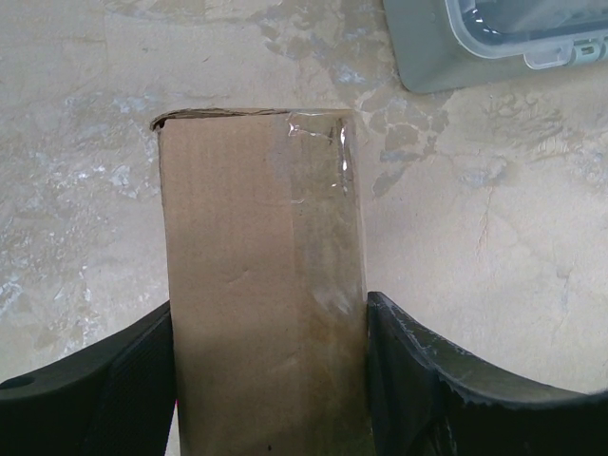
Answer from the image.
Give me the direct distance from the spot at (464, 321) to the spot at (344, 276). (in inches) 9.6 in
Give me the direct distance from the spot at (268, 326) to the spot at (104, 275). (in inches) 8.3 in
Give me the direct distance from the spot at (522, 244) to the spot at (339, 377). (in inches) 11.0 in
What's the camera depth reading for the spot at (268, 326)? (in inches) 4.8 in
